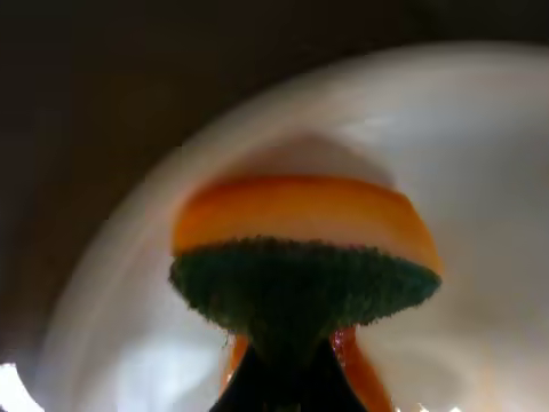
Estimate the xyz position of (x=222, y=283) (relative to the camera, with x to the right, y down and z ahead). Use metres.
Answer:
(-0.012, 0.018, 0.085)

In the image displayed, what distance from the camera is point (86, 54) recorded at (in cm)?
9.3

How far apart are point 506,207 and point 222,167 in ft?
0.247

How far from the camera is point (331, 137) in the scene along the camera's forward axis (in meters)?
0.091

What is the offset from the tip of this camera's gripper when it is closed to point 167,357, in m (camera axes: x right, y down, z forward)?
(-0.033, 0.008, 0.008)

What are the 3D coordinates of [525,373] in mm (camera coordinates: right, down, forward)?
(74, 50, 105)

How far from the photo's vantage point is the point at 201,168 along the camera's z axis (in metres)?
0.094

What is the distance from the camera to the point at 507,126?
0.091 m

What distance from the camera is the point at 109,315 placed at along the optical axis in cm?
10.1

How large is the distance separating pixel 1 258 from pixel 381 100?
0.107 metres

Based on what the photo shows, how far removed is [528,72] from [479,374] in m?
0.084

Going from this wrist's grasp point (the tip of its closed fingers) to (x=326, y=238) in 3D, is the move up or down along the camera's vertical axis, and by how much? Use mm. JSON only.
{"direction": "up", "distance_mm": 26}

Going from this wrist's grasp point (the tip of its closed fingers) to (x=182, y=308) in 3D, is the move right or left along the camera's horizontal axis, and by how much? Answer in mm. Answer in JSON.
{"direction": "left", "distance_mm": 28}

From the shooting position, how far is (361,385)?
0.101 m

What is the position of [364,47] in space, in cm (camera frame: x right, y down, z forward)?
(2.2, -3.9, 9.1)

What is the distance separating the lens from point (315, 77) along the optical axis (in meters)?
0.090

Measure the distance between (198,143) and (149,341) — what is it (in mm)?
55

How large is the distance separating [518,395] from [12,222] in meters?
0.151

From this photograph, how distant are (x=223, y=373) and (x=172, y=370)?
14 millimetres

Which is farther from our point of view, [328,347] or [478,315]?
[478,315]

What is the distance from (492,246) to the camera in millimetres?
98

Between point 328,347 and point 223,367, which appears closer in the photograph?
point 328,347

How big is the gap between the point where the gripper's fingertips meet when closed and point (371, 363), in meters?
0.027

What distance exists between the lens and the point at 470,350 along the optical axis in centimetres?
10.4
